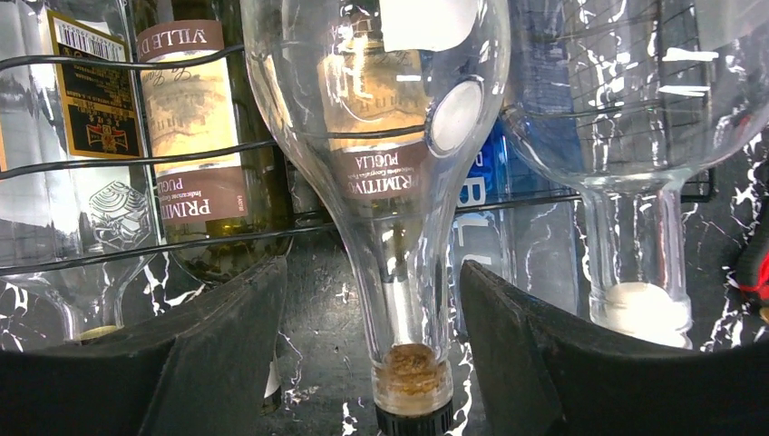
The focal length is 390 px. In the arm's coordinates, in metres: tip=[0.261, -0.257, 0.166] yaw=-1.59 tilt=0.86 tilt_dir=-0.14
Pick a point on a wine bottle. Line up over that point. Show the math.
Wine bottle: at (222, 194)
Where the gripper would land: (371, 268)
Error right in the picture ~ -0.070 m
Error up in the picture ~ 0.030 m
Picture right, in the arm's axes = (cos(yaw), sin(yaw)) = (cos(-1.59), sin(-1.59)) = (-0.019, -1.000)
Picture up, in the arm's axes = (-sin(yaw), cos(yaw)) = (1.000, -0.019)
Move = error right * picture right + error up * picture up = -0.070 * (-0.019, -1.000) + 0.030 * (1.000, -0.019) = (0.031, 0.069) m
Target = tip + move = (0.261, -0.257) + (0.031, 0.069) = (0.292, -0.188) m
Length of the move = sqrt(0.031**2 + 0.069**2) = 0.076 m
Lined up before moving (within 0.02 m)? 0.076 >= 0.02, so no
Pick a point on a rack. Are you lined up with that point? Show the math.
Rack: at (697, 188)
Where the gripper would land: (371, 268)
Error right in the picture ~ 0.297 m
Error up in the picture ~ 0.042 m
Picture right, in the arm's axes = (cos(yaw), sin(yaw)) = (cos(-1.59), sin(-1.59)) = (-0.019, -1.000)
Picture up, in the arm's axes = (-sin(yaw), cos(yaw)) = (1.000, -0.019)
Move = error right * picture right + error up * picture up = 0.297 * (-0.019, -1.000) + 0.042 * (1.000, -0.019) = (0.036, -0.298) m
Target = tip + move = (0.261, -0.257) + (0.036, -0.298) = (0.297, -0.555) m
Length of the move = sqrt(0.036**2 + (-0.298)**2) = 0.300 m
Lined up (within 0.02 m)? 0.300 >= 0.02, so no
